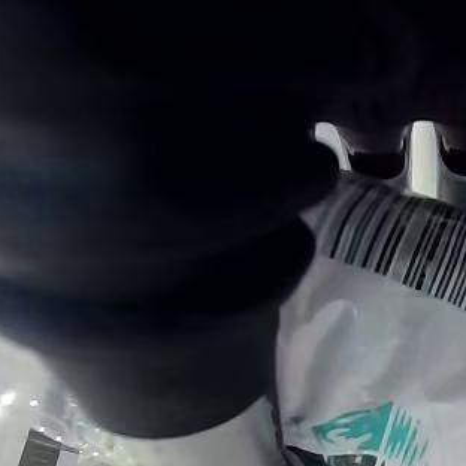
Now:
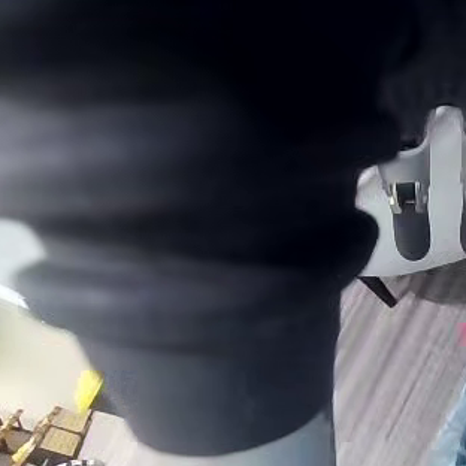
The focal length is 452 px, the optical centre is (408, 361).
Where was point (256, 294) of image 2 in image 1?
on the gripper
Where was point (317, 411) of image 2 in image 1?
on the gripper
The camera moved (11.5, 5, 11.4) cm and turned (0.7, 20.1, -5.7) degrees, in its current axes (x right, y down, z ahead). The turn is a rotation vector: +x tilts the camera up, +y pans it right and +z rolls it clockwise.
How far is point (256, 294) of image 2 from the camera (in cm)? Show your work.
Match in image 1: it moves with the camera, so can't triangulate
Depth ≈ 5.2 cm
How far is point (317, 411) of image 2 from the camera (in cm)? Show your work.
Match in image 1: it moves with the camera, so can't triangulate
Depth ≈ 6.5 cm
